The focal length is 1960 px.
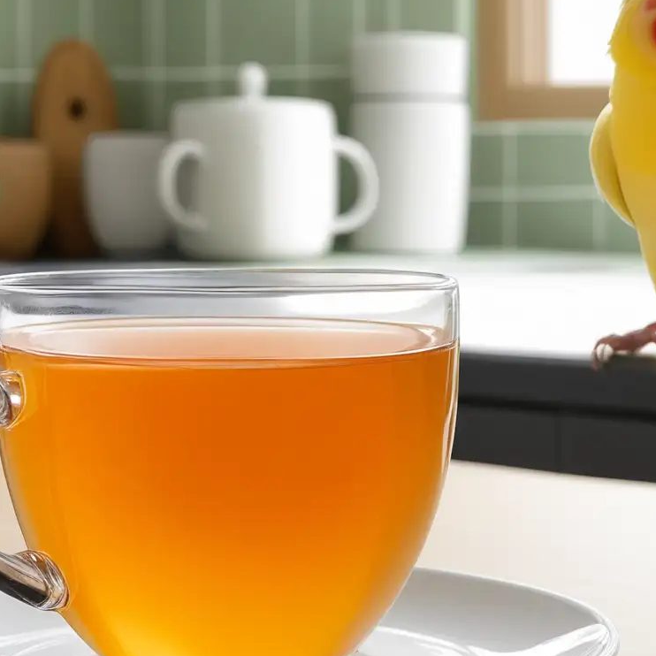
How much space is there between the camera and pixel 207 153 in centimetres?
253

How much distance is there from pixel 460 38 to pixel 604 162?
53.5 inches

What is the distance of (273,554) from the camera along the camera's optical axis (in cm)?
43

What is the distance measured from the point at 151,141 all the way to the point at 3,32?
15.5 inches

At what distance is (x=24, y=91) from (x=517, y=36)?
76cm

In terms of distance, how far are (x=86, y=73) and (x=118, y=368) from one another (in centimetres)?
256

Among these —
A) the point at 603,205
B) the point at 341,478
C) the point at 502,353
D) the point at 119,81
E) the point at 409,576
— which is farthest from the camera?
the point at 119,81

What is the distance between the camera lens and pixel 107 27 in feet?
10.1

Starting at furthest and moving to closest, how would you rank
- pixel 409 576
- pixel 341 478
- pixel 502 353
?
pixel 502 353, pixel 409 576, pixel 341 478

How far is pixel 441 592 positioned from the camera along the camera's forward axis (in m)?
0.52

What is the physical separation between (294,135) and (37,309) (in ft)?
6.84

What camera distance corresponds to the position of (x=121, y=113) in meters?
3.13

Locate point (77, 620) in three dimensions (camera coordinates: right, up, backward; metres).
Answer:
(-0.06, -0.07, -0.45)

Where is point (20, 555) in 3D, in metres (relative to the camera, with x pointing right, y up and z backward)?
(-0.07, -0.05, -0.45)

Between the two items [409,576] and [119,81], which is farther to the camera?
[119,81]

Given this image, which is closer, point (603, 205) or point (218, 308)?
point (218, 308)

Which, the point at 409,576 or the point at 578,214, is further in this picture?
the point at 578,214

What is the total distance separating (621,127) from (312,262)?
1.16 metres

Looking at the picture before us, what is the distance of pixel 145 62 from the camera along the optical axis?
313 centimetres

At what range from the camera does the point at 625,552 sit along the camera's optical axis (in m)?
0.64

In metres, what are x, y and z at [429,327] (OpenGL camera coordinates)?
(0.02, 0.00, -0.45)

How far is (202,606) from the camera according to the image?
431mm

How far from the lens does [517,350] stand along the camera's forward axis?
1584 millimetres
